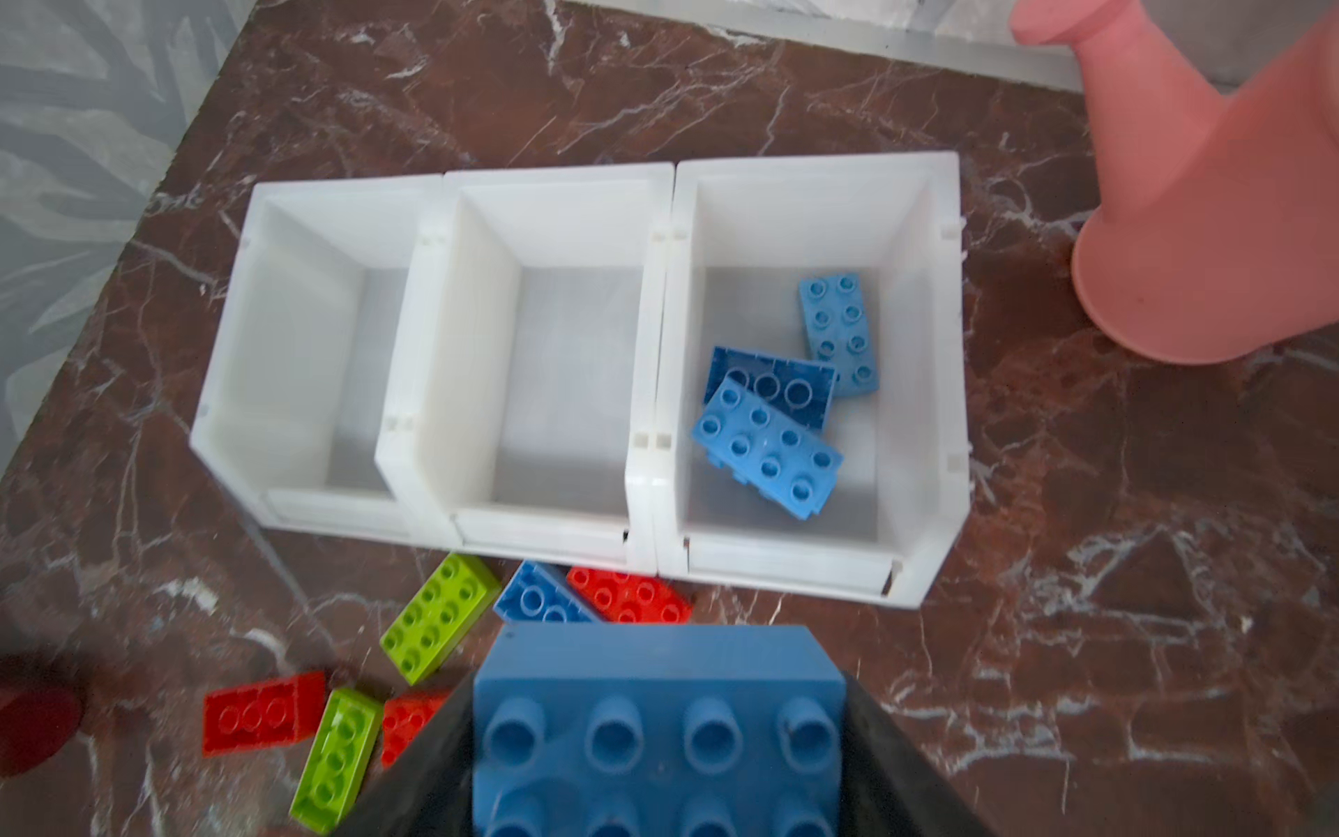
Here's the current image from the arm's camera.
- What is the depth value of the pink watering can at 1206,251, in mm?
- 190 mm
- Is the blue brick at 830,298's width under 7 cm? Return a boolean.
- true
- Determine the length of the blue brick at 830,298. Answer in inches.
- 2.5 in
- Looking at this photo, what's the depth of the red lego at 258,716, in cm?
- 27.3 cm
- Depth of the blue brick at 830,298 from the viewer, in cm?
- 26.2 cm
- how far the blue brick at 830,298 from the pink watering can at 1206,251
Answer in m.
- 0.144 m
